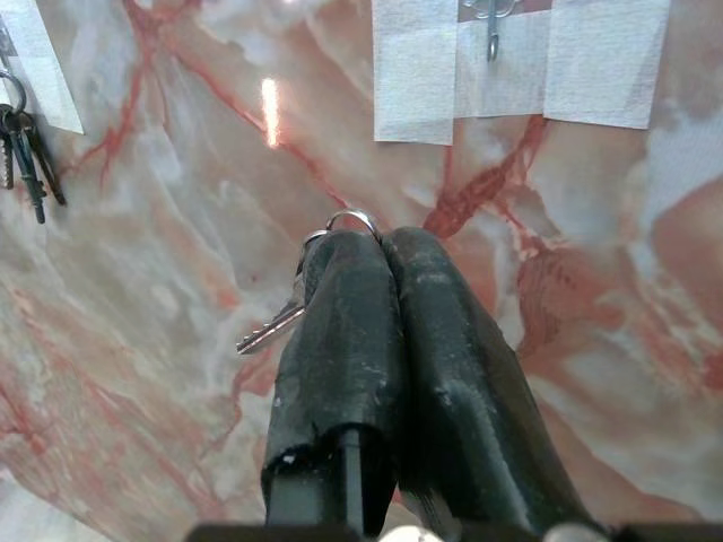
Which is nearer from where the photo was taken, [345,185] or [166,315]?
[345,185]

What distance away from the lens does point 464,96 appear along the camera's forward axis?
17.4cm

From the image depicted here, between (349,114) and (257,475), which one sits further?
(257,475)

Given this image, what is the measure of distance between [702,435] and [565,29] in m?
0.174

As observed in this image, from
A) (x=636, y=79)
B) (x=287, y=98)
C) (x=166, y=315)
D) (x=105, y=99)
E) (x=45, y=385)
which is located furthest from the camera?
(x=45, y=385)

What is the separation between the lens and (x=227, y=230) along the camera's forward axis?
262mm

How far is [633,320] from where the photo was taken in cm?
18.2

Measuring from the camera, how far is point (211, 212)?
0.261 metres

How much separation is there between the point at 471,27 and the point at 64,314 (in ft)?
1.337

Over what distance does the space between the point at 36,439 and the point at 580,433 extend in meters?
0.682

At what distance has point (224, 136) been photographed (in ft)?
0.767

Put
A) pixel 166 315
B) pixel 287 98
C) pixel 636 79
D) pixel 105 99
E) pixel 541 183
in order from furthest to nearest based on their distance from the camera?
pixel 166 315
pixel 105 99
pixel 287 98
pixel 541 183
pixel 636 79

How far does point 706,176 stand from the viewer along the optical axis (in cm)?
15.2

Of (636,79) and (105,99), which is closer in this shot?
(636,79)

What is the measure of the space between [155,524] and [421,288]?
0.620m

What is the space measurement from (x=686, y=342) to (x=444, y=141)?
12.5cm

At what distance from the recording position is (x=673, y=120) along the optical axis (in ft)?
0.491

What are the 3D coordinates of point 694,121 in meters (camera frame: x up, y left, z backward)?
(0.046, -0.110, -0.147)

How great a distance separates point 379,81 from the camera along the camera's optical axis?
18.7cm

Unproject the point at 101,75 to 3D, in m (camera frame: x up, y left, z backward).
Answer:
(0.105, 0.145, -0.253)

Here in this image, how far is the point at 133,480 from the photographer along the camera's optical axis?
508 millimetres

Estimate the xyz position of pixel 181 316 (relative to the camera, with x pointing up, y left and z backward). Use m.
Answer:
(-0.039, 0.127, -0.320)

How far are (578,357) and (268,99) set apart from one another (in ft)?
0.606
